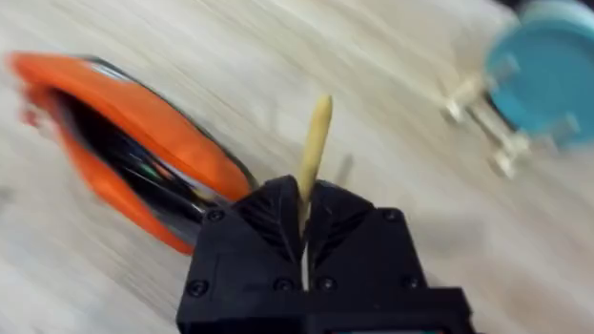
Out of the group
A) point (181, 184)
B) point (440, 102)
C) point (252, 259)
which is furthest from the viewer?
point (440, 102)

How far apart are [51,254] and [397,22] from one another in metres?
0.418

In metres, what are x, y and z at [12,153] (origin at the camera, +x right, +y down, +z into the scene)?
(-0.285, -0.014, 0.353)

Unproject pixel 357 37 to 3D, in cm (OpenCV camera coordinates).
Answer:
(6.4, -13.7, 36.7)

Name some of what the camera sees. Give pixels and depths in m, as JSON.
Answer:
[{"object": "thin yellow pen", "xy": [313, 152], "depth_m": 0.191}]

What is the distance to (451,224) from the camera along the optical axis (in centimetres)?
33.9

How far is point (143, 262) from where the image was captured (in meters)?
0.337

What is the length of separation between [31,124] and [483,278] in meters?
0.466

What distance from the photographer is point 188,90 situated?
36.0 cm

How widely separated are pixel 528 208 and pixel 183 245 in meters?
0.323

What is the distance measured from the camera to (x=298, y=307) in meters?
0.112

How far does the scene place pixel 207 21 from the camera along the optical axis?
0.369 m

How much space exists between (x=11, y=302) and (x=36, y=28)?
276 millimetres

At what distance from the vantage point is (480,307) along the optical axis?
1.072 ft

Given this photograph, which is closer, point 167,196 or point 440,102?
point 167,196

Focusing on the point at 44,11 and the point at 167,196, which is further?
the point at 44,11

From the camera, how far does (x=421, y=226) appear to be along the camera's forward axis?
33.9 centimetres

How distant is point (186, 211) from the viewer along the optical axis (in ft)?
0.968
